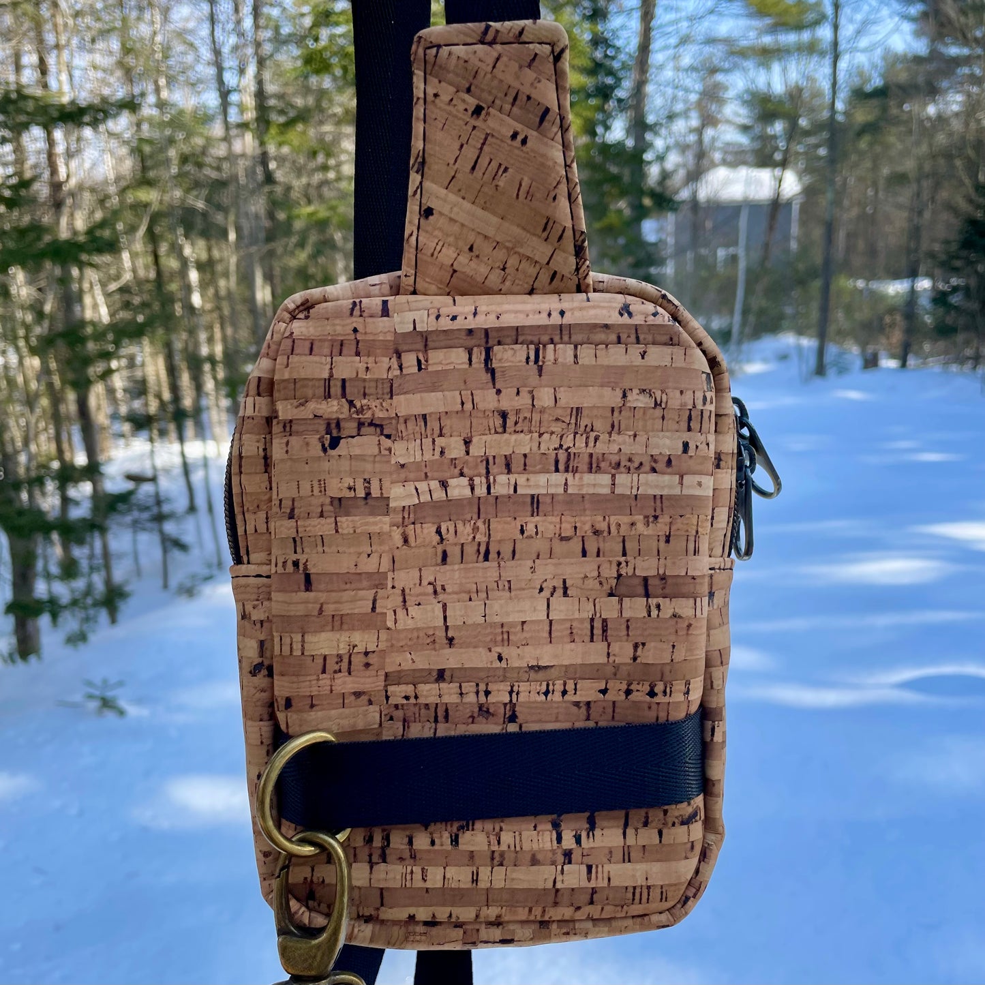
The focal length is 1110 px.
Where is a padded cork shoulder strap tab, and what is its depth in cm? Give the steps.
Position in the image: (493, 165)
Endpoints: (489, 24), (495, 292)
Size in the image = sqrt((495 - 489)**2 + (292 - 24)**2) = 268 px
True size ~ 8.0 cm
Distance from the camera = focal length * true size / size in the image = 1110 * 8.0 / 268 = 33.1 cm
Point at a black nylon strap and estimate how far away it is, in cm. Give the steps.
Position in the image: (493, 776)
Endpoints: (278, 791), (701, 759)
Size in the image = sqrt((701 - 278)**2 + (791 - 759)**2) = 424 px
True size ~ 12.6 cm
Distance from the camera = focal length * true size / size in the image = 1110 * 12.6 / 424 = 33.0 cm
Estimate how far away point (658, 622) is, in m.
0.34
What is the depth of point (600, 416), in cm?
33.0
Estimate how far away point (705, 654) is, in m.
0.35
